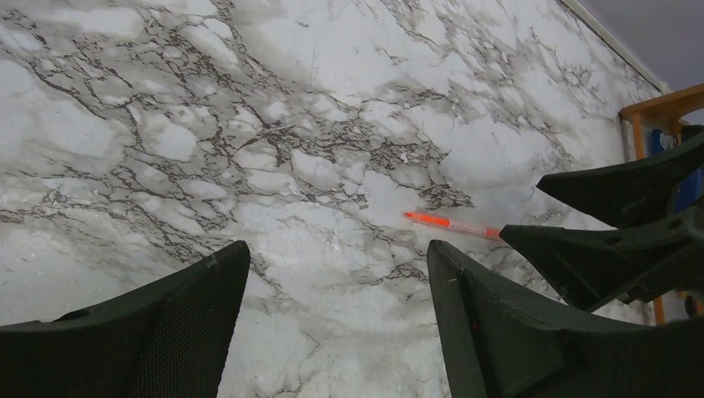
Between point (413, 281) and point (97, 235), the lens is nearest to point (97, 235).
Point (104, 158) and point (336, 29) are 18.6 cm apart.
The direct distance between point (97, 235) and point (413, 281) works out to 21.3 cm.
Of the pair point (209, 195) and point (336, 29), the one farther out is point (336, 29).
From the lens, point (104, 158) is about 18.9 cm away.
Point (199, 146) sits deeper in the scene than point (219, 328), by 10.1 cm.
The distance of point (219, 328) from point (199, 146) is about 13.3 cm.
